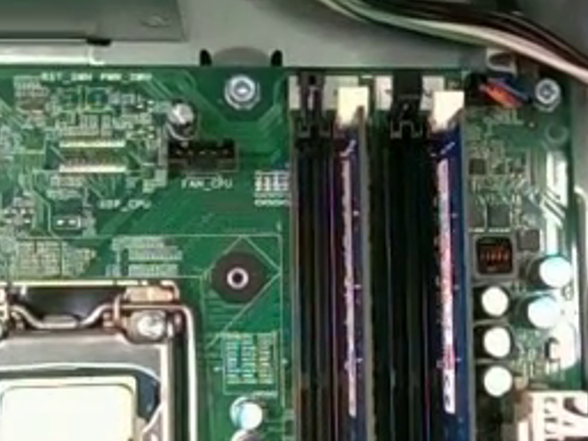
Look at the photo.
What's the camera's distance to the spot at pixel (536, 53)? Use a full sentence. -> The camera is separated from the spot at pixel (536, 53) by 21.0 centimetres.
Estimate depth: the spot at pixel (547, 67). Use a full sentence. -> The depth of the spot at pixel (547, 67) is 22.1 centimetres.
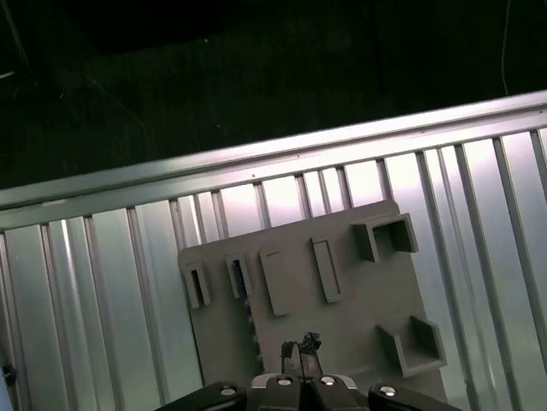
What's the camera's distance to the spot at pixel (528, 69)? Use a full sentence. -> The camera is separated from the spot at pixel (528, 69) by 115.0 centimetres.
Estimate depth: the spot at pixel (418, 217). Use a full sentence. -> The depth of the spot at pixel (418, 217) is 31.8 centimetres.
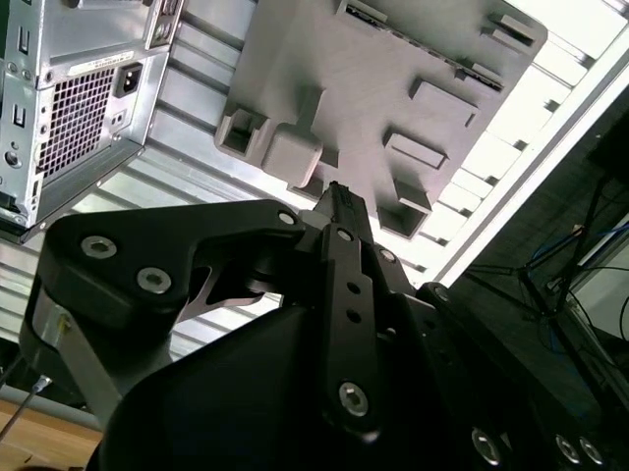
What's the camera's distance to the spot at pixel (583, 311)? Use a full sentence. -> The camera is separated from the spot at pixel (583, 311) by 111.2 centimetres.
Estimate depth: the spot at pixel (488, 19). Use a full sentence. -> The depth of the spot at pixel (488, 19) is 29.6 centimetres.
